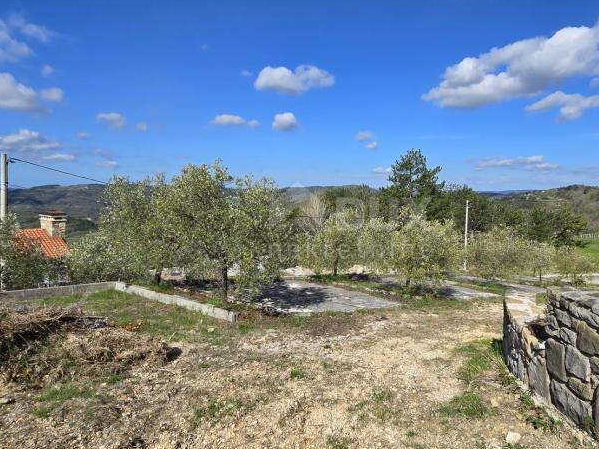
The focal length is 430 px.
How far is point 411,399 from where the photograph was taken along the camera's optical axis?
594 cm

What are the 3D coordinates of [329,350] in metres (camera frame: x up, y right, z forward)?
(-2.54, 0.65, 8.63)

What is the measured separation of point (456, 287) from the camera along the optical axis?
66.6 ft

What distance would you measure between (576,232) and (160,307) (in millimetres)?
52836

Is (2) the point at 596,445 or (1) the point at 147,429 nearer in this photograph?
(2) the point at 596,445

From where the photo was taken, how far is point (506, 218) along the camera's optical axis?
165ft

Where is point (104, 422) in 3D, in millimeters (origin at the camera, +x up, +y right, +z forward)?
(-2478, -2392, 5723)

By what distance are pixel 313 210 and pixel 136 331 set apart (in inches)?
1328

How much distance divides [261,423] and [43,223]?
24724 millimetres

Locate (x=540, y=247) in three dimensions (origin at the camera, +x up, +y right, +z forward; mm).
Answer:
(-1492, 15585, 25862)

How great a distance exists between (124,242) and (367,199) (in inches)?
1471

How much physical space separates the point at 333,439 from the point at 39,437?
11.2ft

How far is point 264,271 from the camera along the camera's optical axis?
12778 millimetres

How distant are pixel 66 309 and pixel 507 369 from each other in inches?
333

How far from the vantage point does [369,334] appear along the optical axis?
32.6 ft

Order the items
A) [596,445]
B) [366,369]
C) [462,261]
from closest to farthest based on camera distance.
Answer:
[596,445]
[366,369]
[462,261]

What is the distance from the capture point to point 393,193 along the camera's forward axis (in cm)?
4467

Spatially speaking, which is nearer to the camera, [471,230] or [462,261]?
[462,261]

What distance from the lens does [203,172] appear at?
44.2 feet

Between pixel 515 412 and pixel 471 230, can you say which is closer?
pixel 515 412

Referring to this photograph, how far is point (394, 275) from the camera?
2340 centimetres

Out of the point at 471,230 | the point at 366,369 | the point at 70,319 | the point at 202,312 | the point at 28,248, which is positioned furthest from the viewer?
the point at 471,230

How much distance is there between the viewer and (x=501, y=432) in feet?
15.6
